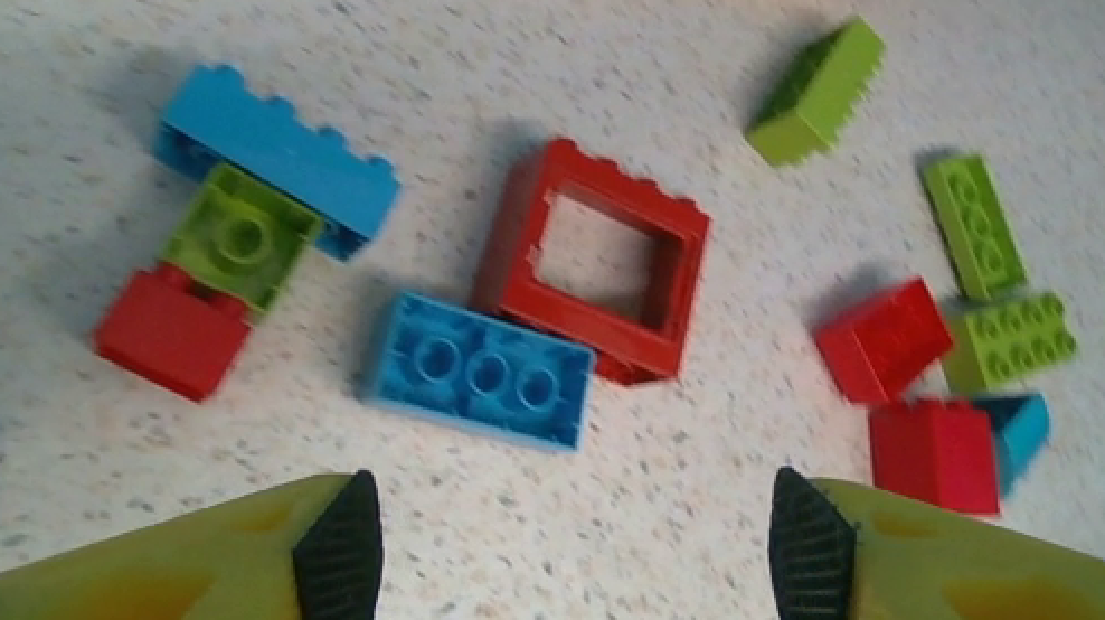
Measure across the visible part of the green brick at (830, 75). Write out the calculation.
True size ≈ 7.0 cm
Opposite edges: (774, 164), (864, 22)
Apparent size = √((864 − 774)² + (164 − 22)²) = 168 px
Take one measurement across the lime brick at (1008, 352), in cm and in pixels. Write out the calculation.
True size ≈ 3.2 cm
Opposite edges: (993, 305), (1017, 379)
Apparent size = √((1017 − 993)² + (379 − 305)²) = 78 px
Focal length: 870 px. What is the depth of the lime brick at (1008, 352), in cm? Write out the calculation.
Depth = focal length × true size / apparent size = 870 × 3.2 / 78 = 35.7 cm
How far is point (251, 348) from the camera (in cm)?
24.5
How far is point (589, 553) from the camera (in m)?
0.275
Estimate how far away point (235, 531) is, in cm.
7.5
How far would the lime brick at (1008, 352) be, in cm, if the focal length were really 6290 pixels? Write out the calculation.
Depth = focal length × true size / apparent size = 6290 × 3.2 / 78 = 258.1 cm
